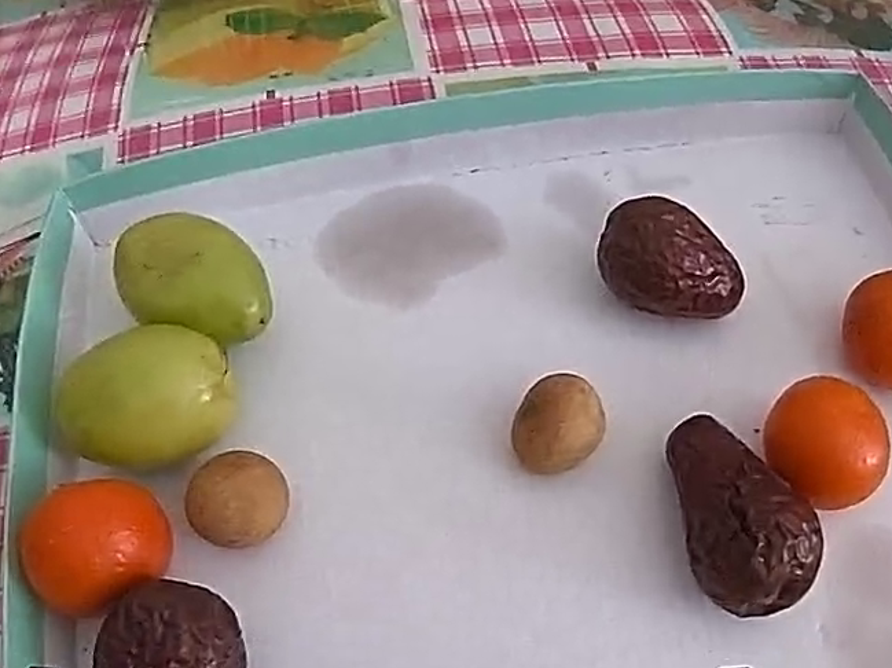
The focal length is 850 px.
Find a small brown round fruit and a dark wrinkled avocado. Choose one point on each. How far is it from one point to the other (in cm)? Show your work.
Small brown round fruit: pixel (238, 494), depth ~ 21.4 cm
Dark wrinkled avocado: pixel (749, 532), depth ~ 18.5 cm
Offset in the image plane ~ 12.4 cm
Depth offset = 21.4 - 18.5 = 2.9 cm
Distance = sqrt(offset in the image plane**2 + depth offset**2) = sqrt(12.4**2 + 2.9**2) = 12.7 cm
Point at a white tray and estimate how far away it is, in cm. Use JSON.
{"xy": [483, 649], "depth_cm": 21.0}
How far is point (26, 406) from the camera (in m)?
0.23
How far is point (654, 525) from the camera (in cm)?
21.9
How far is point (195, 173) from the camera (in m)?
0.27
